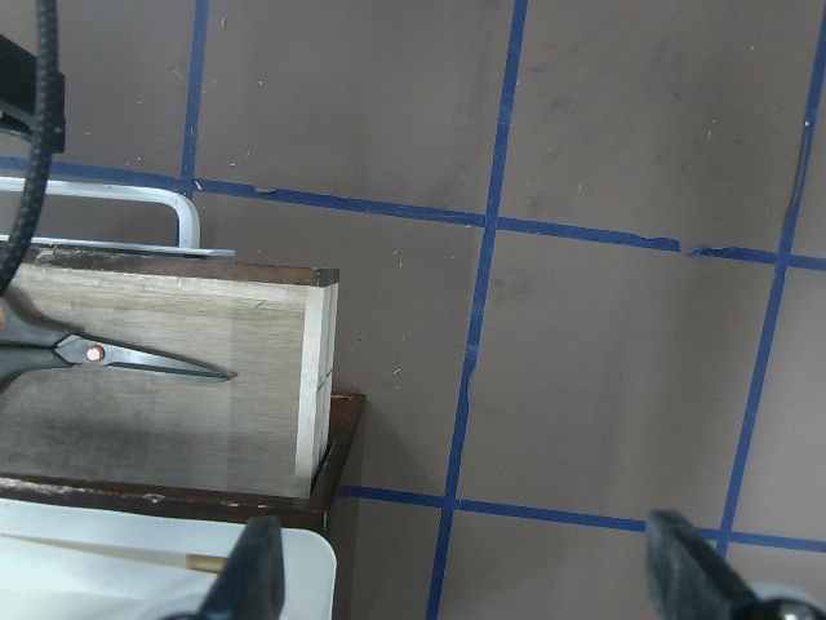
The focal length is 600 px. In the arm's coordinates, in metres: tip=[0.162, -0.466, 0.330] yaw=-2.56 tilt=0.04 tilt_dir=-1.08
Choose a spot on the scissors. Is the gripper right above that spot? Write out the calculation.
Scissors: at (35, 342)
Spot straight below the gripper: (432, 356)
Error right in the image: about -0.235 m
Error up in the image: about 0.034 m
Image right, in the arm's axes = (cos(yaw), sin(yaw)) = (cos(-2.56), sin(-2.56)) = (-0.836, -0.549)
Image up, in the arm's axes = (-sin(yaw), cos(yaw)) = (0.549, -0.836)
Move = error right * image right + error up * image up = -0.235 * (-0.836, -0.549) + 0.034 * (0.549, -0.836) = (0.215, 0.101) m
Target = tip + move = (0.162, -0.466) + (0.215, 0.101) = (0.377, -0.365) m
Distance to move = sqrt(0.215^2 + 0.101^2) = 0.238 m
Lined up (within 0.02 m)? 0.238 >= 0.02, so no
